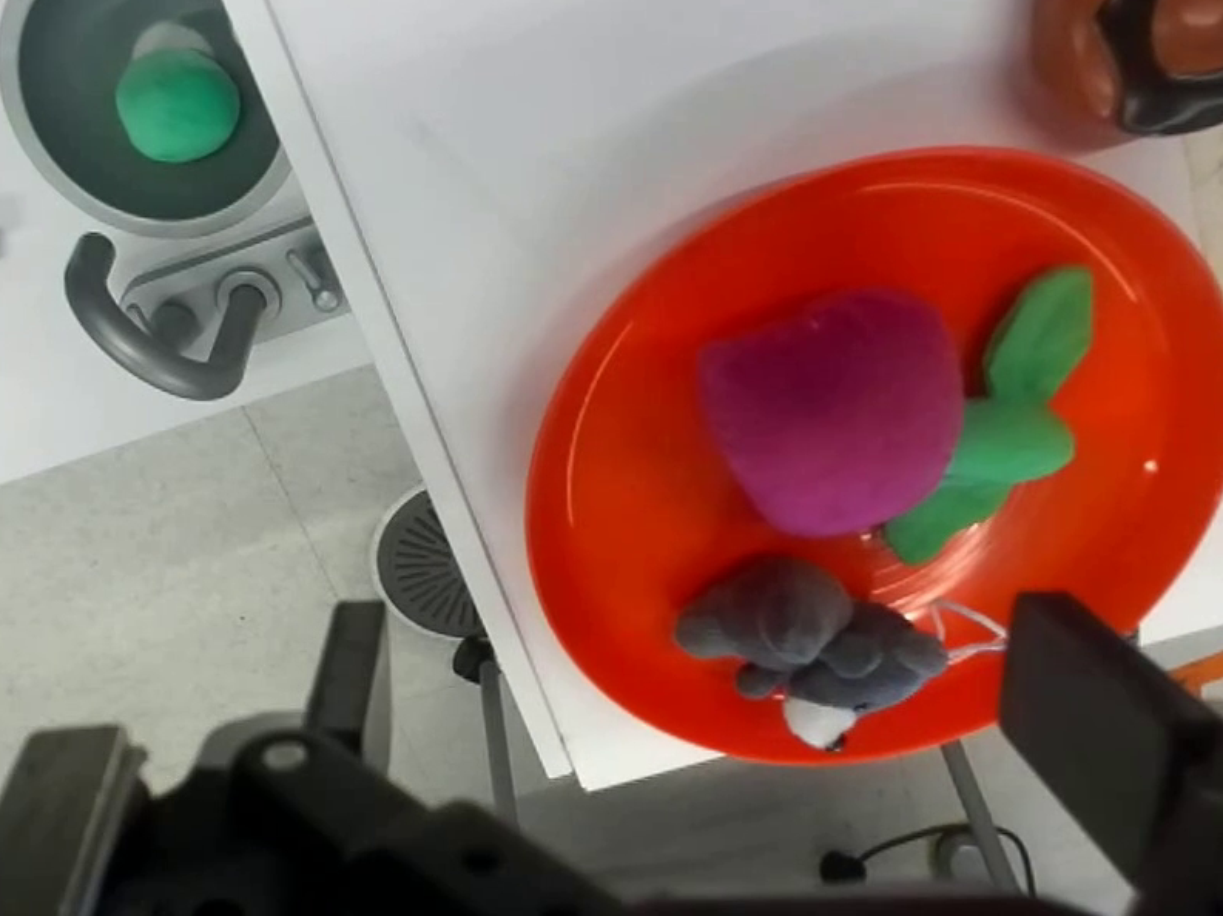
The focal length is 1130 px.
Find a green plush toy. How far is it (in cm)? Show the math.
Location: (179, 104)
Edges: (124, 127), (235, 82)
Size in pixels = sqrt((235 - 124)^2 + (127 - 82)^2) = 120 px
Physical size ≈ 6.2 cm
Depth = focal length * physical size / size in pixels = 1130 * 6.2 / 120 = 58.4 cm
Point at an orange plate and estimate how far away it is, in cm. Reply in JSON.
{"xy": [1145, 423], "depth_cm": 30.1}
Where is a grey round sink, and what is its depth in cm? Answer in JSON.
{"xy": [76, 108], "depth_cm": 61.8}
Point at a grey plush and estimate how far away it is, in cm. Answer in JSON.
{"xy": [774, 623], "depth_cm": 29.7}
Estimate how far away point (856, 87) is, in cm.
26.5
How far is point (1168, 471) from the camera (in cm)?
30.5
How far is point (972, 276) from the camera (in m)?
0.29
